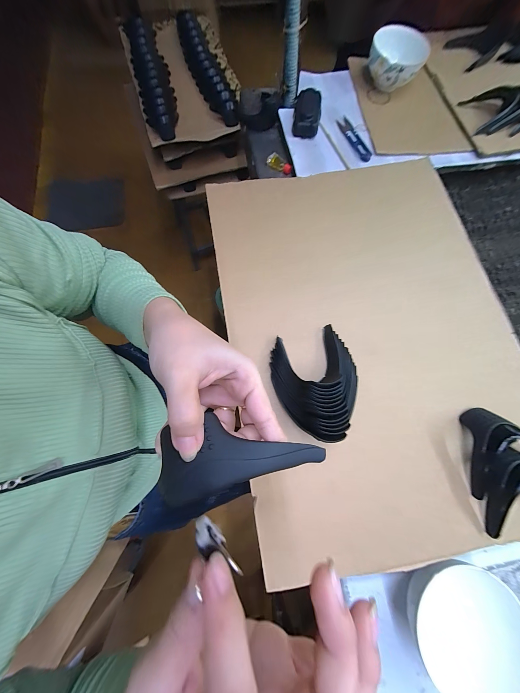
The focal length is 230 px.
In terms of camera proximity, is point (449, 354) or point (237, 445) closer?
point (237, 445)

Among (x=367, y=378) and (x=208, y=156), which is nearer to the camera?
(x=367, y=378)

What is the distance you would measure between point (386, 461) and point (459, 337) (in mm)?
202

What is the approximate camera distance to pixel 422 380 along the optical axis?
309 millimetres

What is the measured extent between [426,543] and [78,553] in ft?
1.141

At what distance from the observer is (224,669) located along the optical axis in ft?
0.280

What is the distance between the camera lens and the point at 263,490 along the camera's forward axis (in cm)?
27.0

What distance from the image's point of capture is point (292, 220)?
0.379m

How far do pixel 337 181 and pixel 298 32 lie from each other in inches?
10.45

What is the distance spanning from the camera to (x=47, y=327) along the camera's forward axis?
0.562ft

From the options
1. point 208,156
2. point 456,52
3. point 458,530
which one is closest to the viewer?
point 458,530

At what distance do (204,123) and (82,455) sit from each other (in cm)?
87.3

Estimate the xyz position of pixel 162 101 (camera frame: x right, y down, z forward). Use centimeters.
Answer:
(-26.9, -67.9, 63.8)

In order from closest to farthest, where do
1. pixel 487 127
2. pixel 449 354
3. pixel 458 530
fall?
pixel 458 530, pixel 449 354, pixel 487 127

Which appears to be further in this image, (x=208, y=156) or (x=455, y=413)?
(x=208, y=156)

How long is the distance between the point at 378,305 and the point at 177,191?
2.491ft

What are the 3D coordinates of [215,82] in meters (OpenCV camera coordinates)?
(-0.129, -0.758, 0.661)

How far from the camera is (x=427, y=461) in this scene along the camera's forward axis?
278 mm

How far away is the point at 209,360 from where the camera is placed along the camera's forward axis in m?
0.160

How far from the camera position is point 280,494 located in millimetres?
270

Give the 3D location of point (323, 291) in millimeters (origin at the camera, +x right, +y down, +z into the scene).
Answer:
(96, -83, 347)

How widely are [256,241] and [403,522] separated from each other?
0.427 m

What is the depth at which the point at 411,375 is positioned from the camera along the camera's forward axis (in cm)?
31.1
